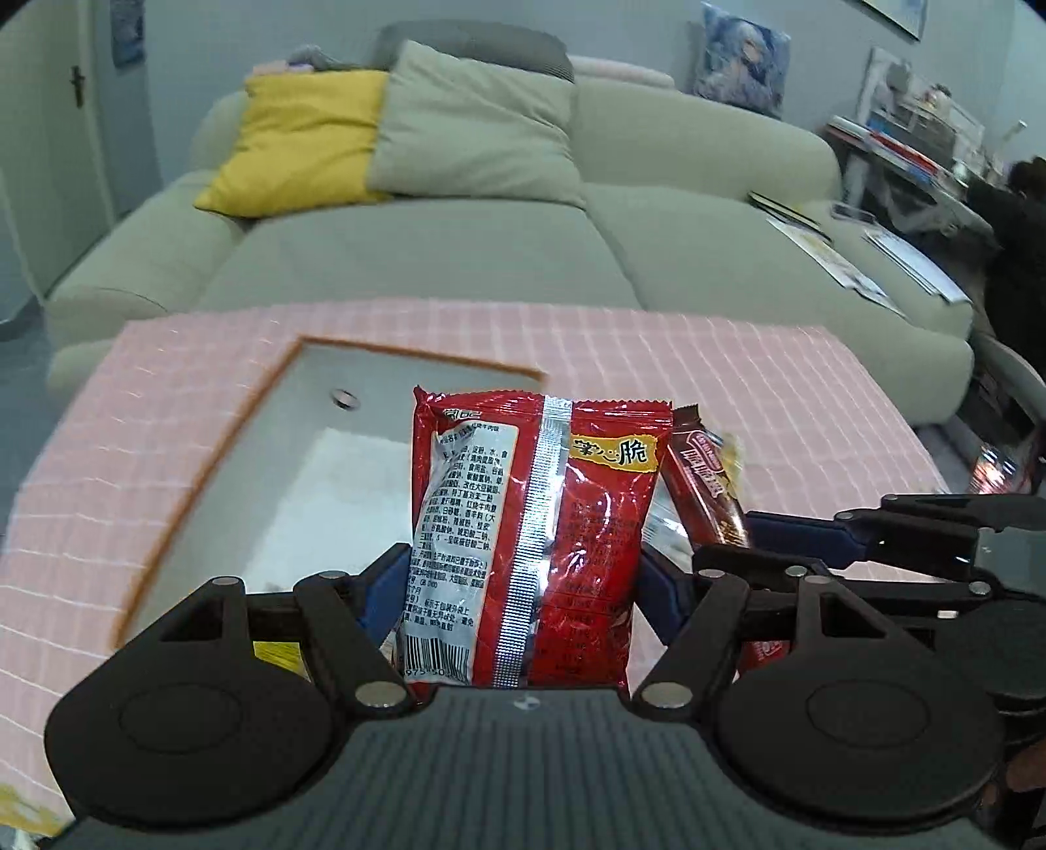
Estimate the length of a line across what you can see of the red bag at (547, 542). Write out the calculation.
Real size ~ 6.4 cm
Edges: (415, 533), (640, 549)
Apparent size = sqrt((640 - 415)**2 + (549 - 533)**2) = 226 px
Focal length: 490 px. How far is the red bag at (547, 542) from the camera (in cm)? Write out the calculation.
Depth = focal length * real size / apparent size = 490 * 6.4 / 226 = 13.9 cm
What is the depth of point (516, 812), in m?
0.041
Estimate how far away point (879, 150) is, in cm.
100.9
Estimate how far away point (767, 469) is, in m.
0.471
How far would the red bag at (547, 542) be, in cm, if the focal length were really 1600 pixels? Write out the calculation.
Depth = focal length * real size / apparent size = 1600 * 6.4 / 226 = 45.3 cm
